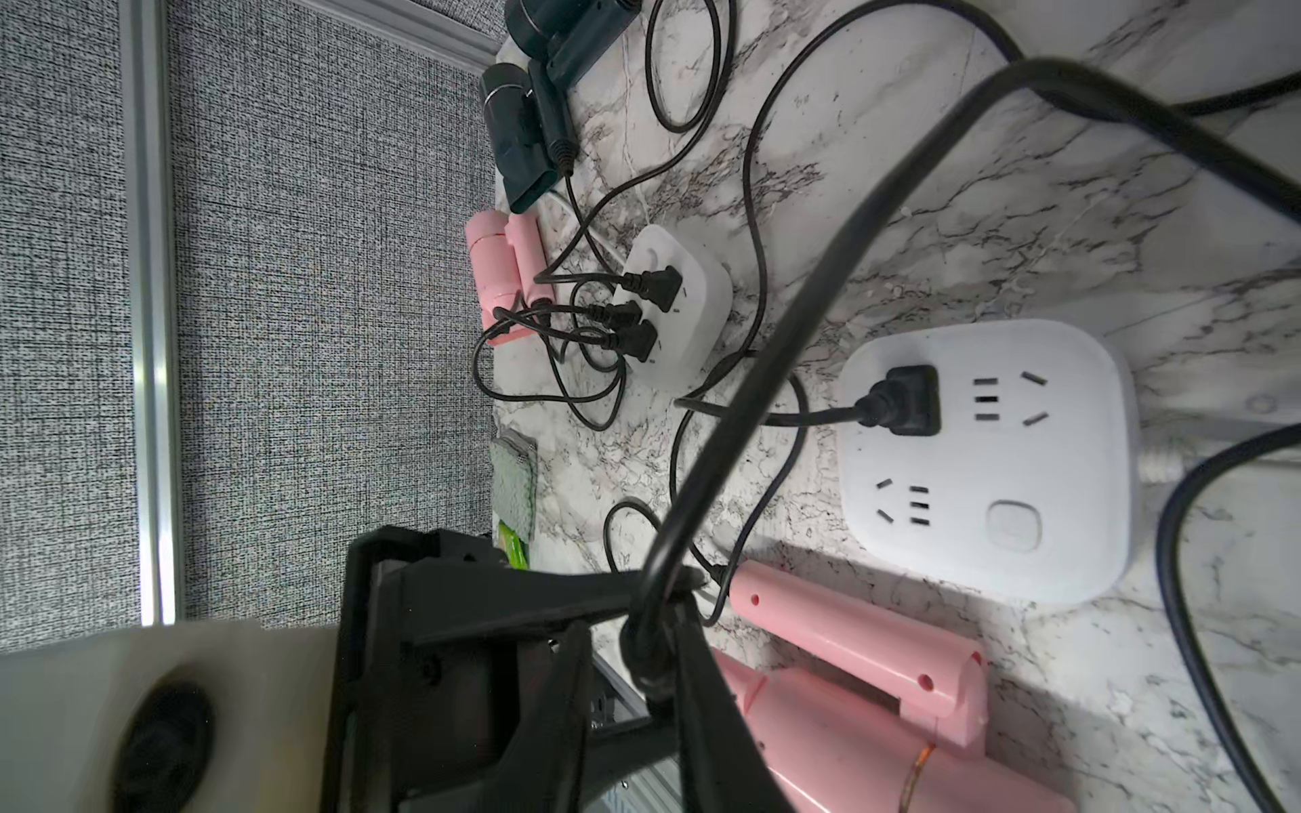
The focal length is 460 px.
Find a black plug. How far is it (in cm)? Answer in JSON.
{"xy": [657, 286], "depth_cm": 31.1}
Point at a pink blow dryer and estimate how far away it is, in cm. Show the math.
Position in the image: (503, 241)
Endpoints: (473, 273), (544, 256)
Span in the image = √((544 - 473)² + (273 - 256)²) = 73 px
Physical span ≈ 9.4 cm
Distance = focal length × physical span / span in the image = 460 × 9.4 / 73 = 59.2 cm
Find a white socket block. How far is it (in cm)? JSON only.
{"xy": [996, 506], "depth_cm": 17.4}
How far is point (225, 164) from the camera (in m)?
0.58
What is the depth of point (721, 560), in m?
0.33
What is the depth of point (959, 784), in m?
0.17
